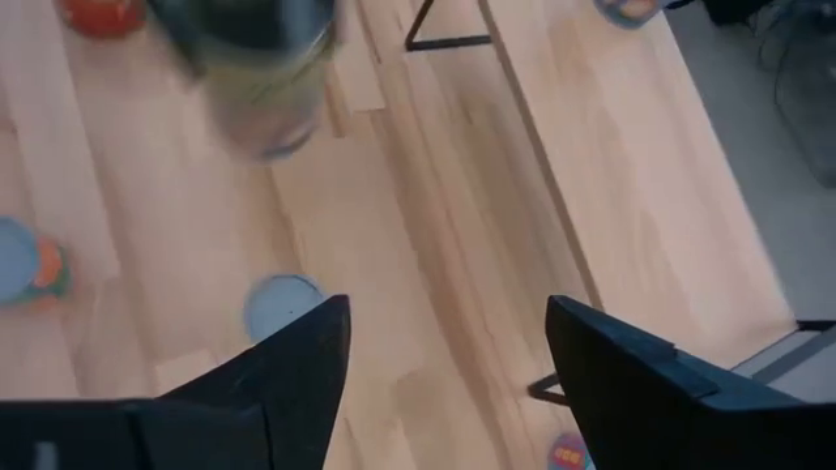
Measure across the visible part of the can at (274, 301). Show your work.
Physical size ≈ 5.9 cm
Endpoints: (244, 321), (311, 279)
Size in pixels = √((311 − 244)² + (321 − 279)²) = 79 px
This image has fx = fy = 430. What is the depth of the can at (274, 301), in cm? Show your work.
Depth = focal length × physical size / size in pixels = 430 × 5.9 / 79 = 32.1 cm
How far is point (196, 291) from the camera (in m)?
0.362
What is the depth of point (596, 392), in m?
0.083
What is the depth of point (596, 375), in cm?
8.3
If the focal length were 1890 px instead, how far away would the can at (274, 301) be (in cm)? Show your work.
Depth = focal length × physical size / size in pixels = 1890 × 5.9 / 79 = 141.2 cm
